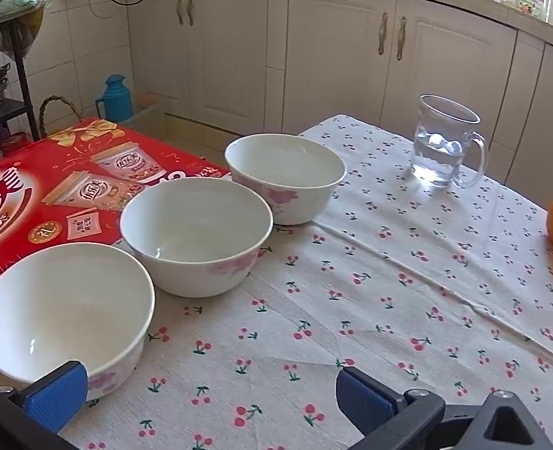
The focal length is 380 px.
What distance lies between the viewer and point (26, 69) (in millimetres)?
1259

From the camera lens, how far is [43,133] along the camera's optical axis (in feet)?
4.65

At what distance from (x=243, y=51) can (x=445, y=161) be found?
1.15 meters

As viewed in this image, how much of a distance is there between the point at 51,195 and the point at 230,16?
117.8 centimetres

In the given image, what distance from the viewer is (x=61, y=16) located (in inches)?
50.55

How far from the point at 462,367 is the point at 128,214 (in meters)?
0.27

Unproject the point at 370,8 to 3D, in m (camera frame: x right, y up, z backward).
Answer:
(0.313, 0.674, -1.047)

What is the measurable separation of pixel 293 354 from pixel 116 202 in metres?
0.28

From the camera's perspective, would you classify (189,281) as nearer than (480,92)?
Yes

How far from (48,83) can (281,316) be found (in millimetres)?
1611

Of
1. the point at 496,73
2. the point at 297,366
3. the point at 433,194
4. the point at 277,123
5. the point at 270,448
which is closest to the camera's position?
the point at 270,448

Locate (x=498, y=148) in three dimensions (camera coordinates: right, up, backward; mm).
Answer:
(684, 252, -1035)

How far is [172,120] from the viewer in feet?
5.69

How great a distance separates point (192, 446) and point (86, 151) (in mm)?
459

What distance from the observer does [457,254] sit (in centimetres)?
35.5

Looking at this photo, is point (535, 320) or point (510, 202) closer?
point (535, 320)

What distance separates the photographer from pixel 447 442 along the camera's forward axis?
0.251 feet

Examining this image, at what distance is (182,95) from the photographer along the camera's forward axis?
5.441ft

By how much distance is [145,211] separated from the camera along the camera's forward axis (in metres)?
0.29

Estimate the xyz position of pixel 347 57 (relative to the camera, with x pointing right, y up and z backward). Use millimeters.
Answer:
(247, 551, -1178)

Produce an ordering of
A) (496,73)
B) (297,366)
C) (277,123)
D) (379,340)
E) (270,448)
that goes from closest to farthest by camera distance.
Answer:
(270,448) → (297,366) → (379,340) → (496,73) → (277,123)

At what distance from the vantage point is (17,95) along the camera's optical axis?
4.006 feet

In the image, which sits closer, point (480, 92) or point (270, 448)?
point (270, 448)
